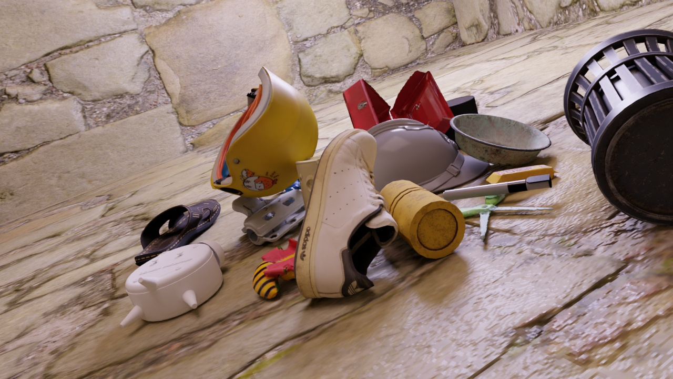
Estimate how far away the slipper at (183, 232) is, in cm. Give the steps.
Edges: (141, 243), (220, 207)
Physical size across the line of sight ~ 17.5 cm
Size in pixels = sqrt((220 - 141)**2 + (243 - 207)**2) = 87 px
Focal length ~ 480 px
Distance from the camera = focal length * physical size / size in pixels = 480 * 17.5 / 87 = 96.6 cm
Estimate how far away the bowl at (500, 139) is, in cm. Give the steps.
Edges: (450, 121), (549, 146)
Physical size across the line of sight ~ 16.5 cm
Size in pixels = sqrt((549 - 450)**2 + (146 - 121)**2) = 102 px
Distance from the camera = focal length * physical size / size in pixels = 480 * 16.5 / 102 = 77.6 cm
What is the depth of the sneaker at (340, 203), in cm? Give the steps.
Edges: (365, 130), (325, 297)
Physical size across the line of sight ~ 20.9 cm
Size in pixels = sqrt((365 - 325)**2 + (297 - 130)**2) = 172 px
Distance from the camera = focal length * physical size / size in pixels = 480 * 20.9 / 172 = 58.3 cm
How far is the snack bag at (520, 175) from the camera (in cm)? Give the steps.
Edges: (488, 176), (554, 170)
Physical size across the line of sight ~ 9.3 cm
Size in pixels = sqrt((554 - 488)**2 + (176 - 170)**2) = 66 px
Distance from the camera = focal length * physical size / size in pixels = 480 * 9.3 / 66 = 67.6 cm
